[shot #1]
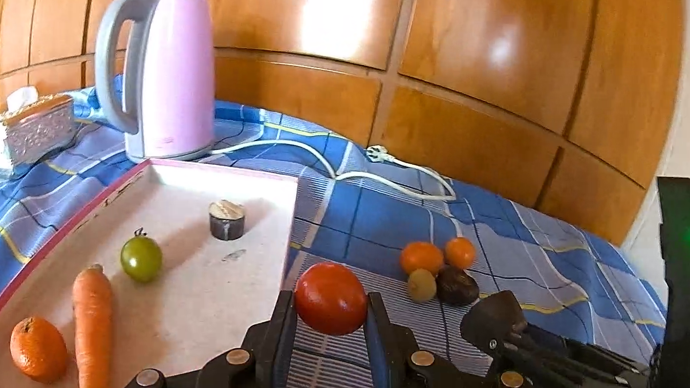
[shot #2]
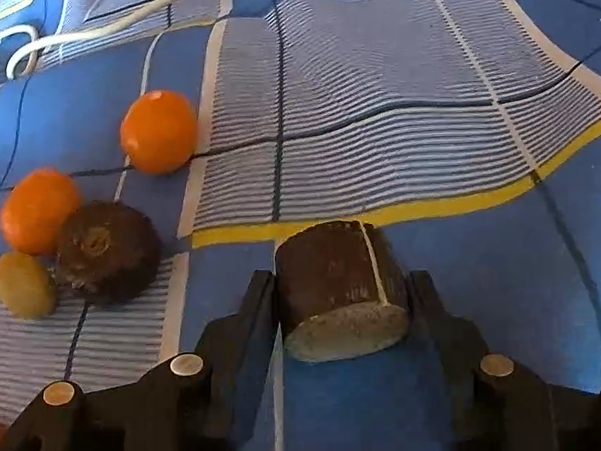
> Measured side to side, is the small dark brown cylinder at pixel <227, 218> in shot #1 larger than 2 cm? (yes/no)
Yes
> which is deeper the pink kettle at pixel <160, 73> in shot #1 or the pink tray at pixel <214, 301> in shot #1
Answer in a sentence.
The pink kettle is the more distant one.
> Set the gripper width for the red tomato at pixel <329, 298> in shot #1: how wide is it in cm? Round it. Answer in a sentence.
I'd say 3 cm.
